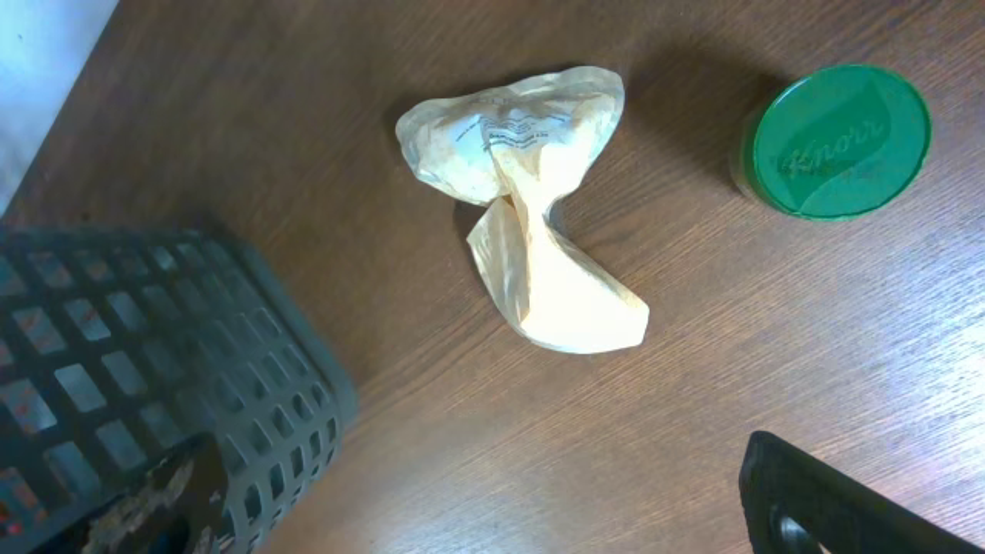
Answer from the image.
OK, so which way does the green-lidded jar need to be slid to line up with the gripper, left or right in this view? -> left
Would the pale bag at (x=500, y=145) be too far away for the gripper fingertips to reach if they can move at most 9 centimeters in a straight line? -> yes
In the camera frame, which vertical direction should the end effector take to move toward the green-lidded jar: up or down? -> up
